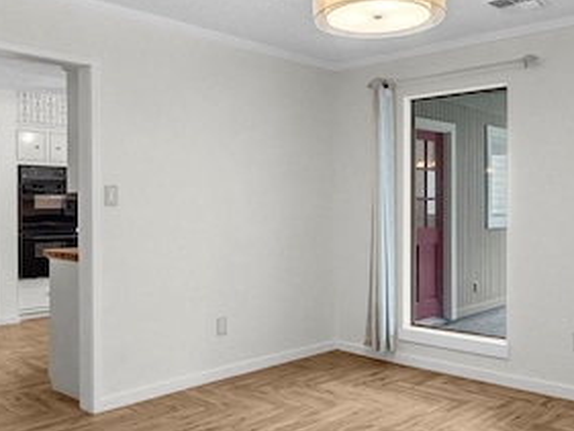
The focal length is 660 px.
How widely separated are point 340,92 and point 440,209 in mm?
2064

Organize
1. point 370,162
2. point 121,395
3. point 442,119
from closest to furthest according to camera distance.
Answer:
point 121,395
point 370,162
point 442,119

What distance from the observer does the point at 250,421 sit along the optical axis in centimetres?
397

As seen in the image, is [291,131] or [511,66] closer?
[511,66]

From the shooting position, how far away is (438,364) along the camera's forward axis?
5000 millimetres

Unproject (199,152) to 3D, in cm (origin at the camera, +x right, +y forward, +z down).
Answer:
(-60, 478, -45)

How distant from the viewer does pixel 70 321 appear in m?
4.68

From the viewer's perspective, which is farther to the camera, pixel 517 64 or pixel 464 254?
pixel 464 254

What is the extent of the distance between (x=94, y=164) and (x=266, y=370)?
2.06 meters

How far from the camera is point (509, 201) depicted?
448 centimetres

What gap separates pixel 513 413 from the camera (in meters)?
3.94

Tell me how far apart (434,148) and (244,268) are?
9.25 feet

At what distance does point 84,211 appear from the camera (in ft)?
13.9

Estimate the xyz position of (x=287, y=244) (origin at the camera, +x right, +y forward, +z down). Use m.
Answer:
(0.02, 5.40, 0.23)

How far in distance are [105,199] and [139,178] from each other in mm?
280

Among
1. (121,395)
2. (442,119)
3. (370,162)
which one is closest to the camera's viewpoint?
(121,395)

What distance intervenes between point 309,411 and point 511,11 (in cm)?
284

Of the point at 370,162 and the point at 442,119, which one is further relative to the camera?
the point at 442,119

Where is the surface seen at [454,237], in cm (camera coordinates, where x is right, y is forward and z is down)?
(186, 708, 25)

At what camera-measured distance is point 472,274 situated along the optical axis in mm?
7382

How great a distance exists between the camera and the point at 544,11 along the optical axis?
402 cm

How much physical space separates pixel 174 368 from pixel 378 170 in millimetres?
2147

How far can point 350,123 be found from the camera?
5.60 meters
